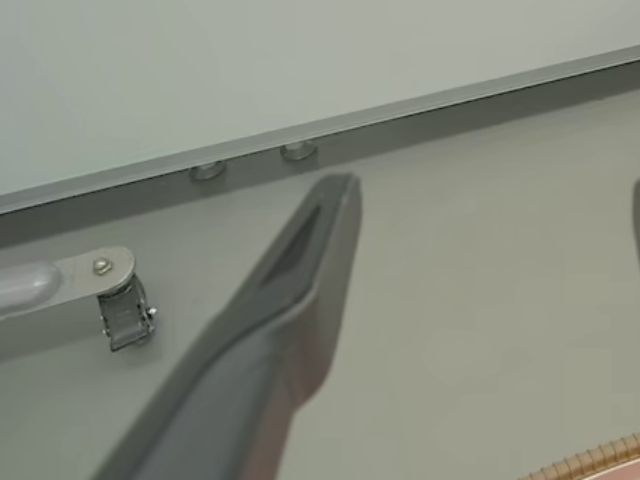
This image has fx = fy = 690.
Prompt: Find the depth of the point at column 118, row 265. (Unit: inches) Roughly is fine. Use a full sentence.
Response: The scene depth at the point at column 118, row 265 is 26 in.

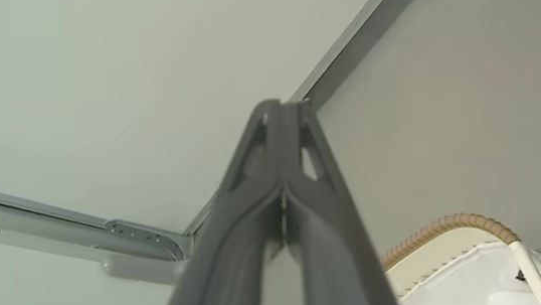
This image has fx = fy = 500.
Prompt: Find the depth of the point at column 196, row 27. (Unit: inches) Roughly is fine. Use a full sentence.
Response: The scene depth at the point at column 196, row 27 is 31 in.

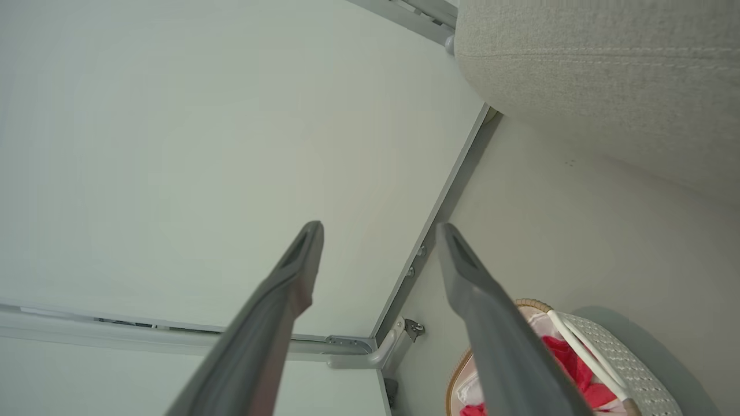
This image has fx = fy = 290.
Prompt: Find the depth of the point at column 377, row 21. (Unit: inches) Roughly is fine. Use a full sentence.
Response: The scene depth at the point at column 377, row 21 is 23 in.

